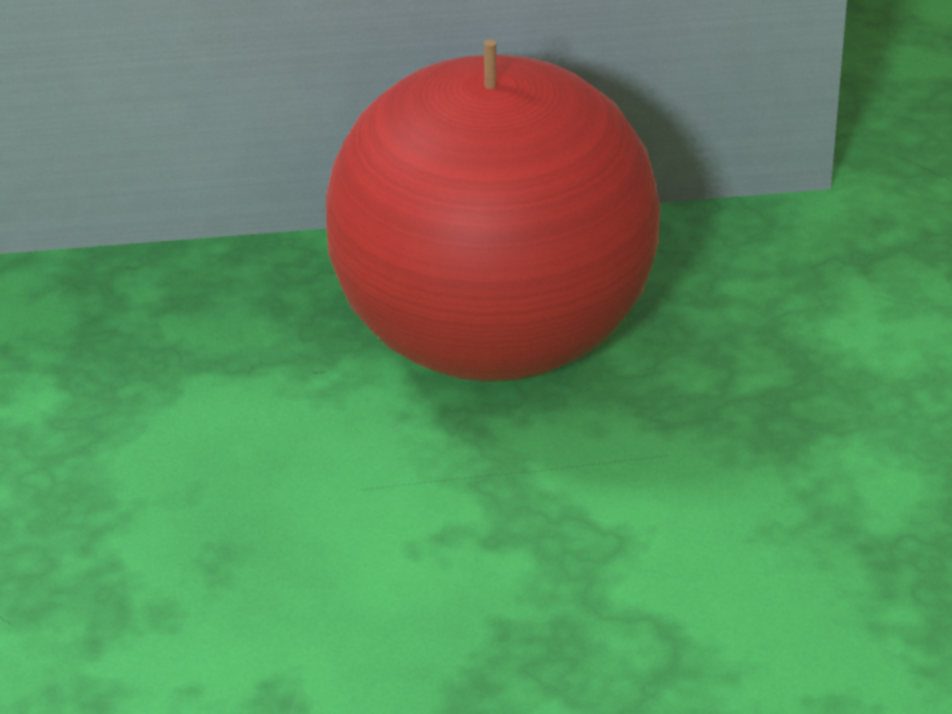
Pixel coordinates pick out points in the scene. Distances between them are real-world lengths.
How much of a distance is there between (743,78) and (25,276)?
17.2 cm

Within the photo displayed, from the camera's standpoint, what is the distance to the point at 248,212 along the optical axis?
0.584m

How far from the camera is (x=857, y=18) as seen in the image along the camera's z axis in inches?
26.10

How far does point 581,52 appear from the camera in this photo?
56.8 centimetres

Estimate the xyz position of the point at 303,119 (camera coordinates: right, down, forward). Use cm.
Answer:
(-3.9, -5.4, 57.0)

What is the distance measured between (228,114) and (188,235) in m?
0.035

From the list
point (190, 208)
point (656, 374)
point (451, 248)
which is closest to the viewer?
point (451, 248)

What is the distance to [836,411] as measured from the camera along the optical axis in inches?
20.96

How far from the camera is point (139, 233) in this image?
58.4 cm

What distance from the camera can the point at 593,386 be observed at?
1.773 feet

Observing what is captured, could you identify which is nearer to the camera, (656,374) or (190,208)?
(656,374)

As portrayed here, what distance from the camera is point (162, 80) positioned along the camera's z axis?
560 millimetres

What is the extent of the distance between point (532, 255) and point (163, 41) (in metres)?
0.109

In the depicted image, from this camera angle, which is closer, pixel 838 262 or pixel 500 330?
pixel 500 330

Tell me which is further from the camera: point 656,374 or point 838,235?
point 838,235

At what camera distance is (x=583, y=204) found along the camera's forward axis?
0.503 meters

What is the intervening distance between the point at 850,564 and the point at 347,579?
0.327 feet

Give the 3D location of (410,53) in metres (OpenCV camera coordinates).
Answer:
(-0.015, -0.069, 0.563)

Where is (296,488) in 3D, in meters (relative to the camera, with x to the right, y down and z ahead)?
(-0.037, 0.027, 0.515)

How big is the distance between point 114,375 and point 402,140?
8.9 centimetres

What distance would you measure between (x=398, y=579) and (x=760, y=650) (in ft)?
0.238

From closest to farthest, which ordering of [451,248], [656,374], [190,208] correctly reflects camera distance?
1. [451,248]
2. [656,374]
3. [190,208]

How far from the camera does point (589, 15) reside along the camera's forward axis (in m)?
0.562
